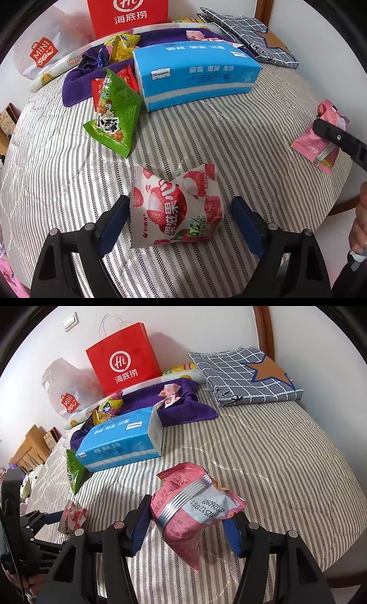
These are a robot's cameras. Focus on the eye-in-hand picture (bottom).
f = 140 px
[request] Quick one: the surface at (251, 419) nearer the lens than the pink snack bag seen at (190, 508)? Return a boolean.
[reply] False
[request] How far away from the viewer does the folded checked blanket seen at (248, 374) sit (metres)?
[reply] Roughly 0.321 metres
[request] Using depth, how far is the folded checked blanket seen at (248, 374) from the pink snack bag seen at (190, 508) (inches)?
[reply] Roughly 16.0 inches
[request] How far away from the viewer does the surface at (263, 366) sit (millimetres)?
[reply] Roughly 316 millimetres
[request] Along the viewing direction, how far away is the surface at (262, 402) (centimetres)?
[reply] Roughly 28.4 centimetres
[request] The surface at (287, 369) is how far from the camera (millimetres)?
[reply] Roughly 350 millimetres
